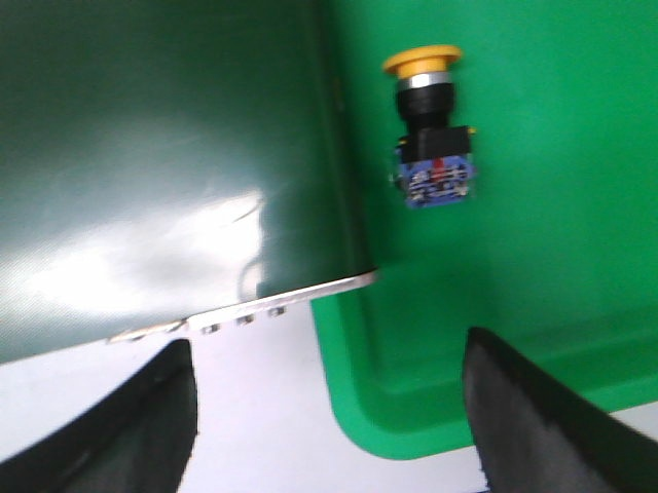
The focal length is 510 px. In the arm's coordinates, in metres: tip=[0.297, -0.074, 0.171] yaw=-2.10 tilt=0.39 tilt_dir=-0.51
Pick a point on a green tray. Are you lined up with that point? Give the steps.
Green tray: pixel (545, 261)
Where the gripper would land: (339, 309)
Error right in the picture ≈ 0.112 m
Error up in the picture ≈ 0.020 m
Picture right, in the arm's axes = (cos(yaw), sin(yaw)) = (cos(-2.10), sin(-2.10)) = (-0.505, -0.863)
Picture up, in the arm's axes = (-sin(yaw), cos(yaw)) = (0.863, -0.505)
Move = error right × picture right + error up × picture up = 0.112 × (-0.505, -0.863) + 0.020 × (0.863, -0.505) = (-0.039, -0.107) m
Goal = tip + move = (0.297, -0.074) + (-0.039, -0.107) = (0.258, -0.181) m
Distance to move = √((-0.039)² + (-0.107)²) = 0.114 m
Lined up (within 0.02 m)? 0.114 ≥ 0.02, so no
